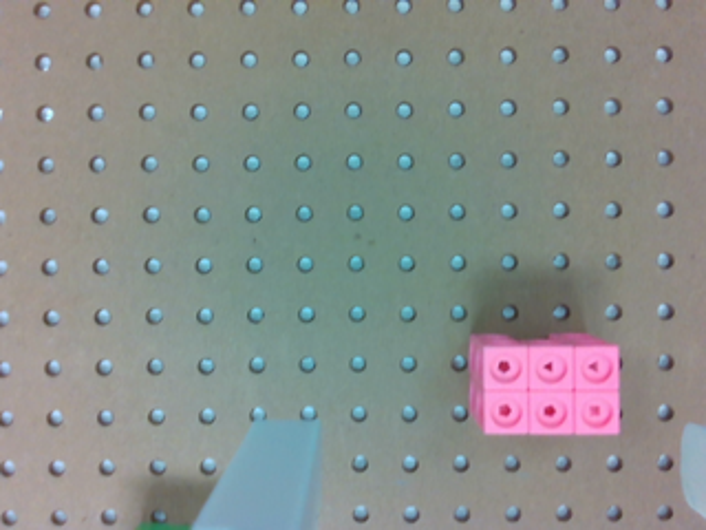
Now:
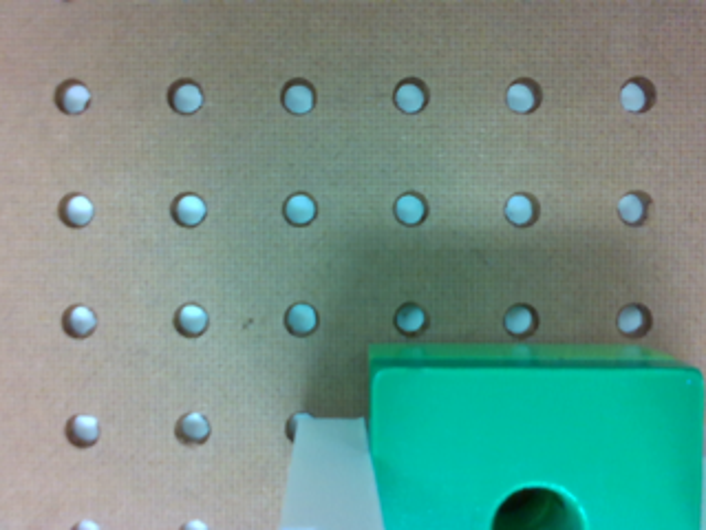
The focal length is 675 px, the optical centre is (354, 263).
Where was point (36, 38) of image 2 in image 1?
out of view
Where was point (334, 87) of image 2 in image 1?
[120, 414]
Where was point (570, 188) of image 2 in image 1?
[228, 458]
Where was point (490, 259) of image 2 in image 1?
[193, 490]
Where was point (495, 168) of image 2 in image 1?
[194, 449]
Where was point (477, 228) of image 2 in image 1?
[187, 476]
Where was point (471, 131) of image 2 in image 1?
[183, 433]
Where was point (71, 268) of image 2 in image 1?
[4, 495]
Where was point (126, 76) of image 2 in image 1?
[27, 411]
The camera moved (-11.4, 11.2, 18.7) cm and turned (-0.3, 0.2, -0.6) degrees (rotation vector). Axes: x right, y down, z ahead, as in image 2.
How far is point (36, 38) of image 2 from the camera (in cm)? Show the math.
Match in image 1: out of view, so can't triangulate
Depth ≈ 15.2 cm
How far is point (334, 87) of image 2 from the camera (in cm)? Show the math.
Match in image 1: (120, 414)
Lens distortion: small
Corrected for the turn = (120, 414) rotated by (0.3, -0.2, 0.6) degrees = (116, 408)
Parallax in y = 408 - 87 = 321 px
Pixels from centre = 408 - 263 = 145 px
Depth = (focal length × move down - pixels from centre × move ahead) / parallax = (675 × 11.2 - 145 × 18.7) / 321 = (7560 - 2711.5) / 321 = 4848.5 / 321 = 15.1 cm
